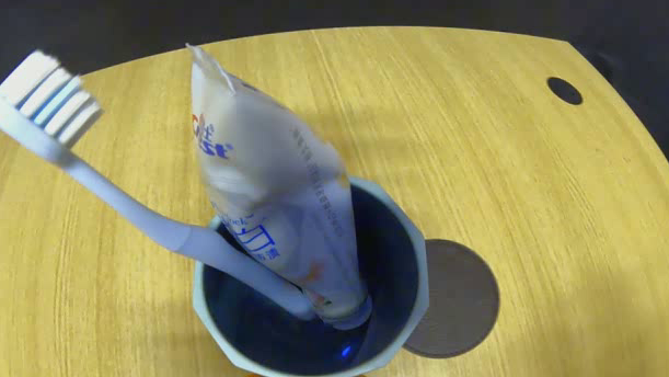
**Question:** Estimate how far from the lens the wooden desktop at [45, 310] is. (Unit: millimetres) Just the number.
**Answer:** 214

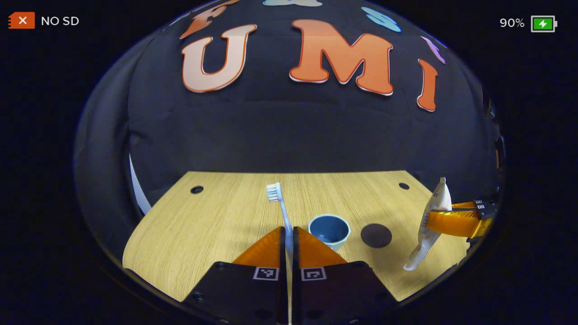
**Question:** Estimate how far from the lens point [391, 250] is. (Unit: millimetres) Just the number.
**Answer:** 247

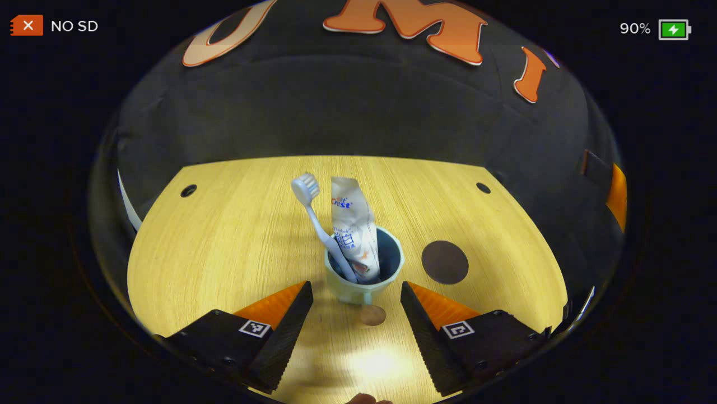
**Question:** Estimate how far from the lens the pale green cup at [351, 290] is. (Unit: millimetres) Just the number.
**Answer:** 170

